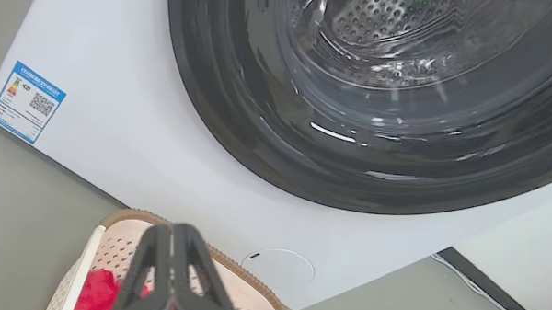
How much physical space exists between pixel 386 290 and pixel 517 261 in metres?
0.662

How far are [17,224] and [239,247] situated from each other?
0.341m

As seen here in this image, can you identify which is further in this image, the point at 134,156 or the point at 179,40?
the point at 134,156

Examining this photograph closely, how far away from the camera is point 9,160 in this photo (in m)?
0.600

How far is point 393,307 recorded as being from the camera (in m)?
1.193

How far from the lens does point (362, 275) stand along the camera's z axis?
2.462ft

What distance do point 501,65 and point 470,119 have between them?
0.064 meters

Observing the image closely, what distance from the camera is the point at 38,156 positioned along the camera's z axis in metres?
0.645

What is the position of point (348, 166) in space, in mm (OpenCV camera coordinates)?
(87, 16, 600)

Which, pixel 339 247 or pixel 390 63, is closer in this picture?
pixel 390 63

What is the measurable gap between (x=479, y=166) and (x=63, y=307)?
0.496 meters

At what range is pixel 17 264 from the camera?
51.5 centimetres

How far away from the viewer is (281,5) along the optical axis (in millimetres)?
502

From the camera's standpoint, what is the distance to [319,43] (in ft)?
1.780

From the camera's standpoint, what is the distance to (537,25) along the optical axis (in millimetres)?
530

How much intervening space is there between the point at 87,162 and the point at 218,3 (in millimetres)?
316

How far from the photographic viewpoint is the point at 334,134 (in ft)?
1.920

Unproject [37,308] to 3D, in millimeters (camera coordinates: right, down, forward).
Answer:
(-292, 189, 498)

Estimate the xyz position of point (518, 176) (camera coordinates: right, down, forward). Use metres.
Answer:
(0.278, 0.027, 0.592)

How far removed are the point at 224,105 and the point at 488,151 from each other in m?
0.309

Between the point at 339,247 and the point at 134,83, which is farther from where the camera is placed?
the point at 339,247
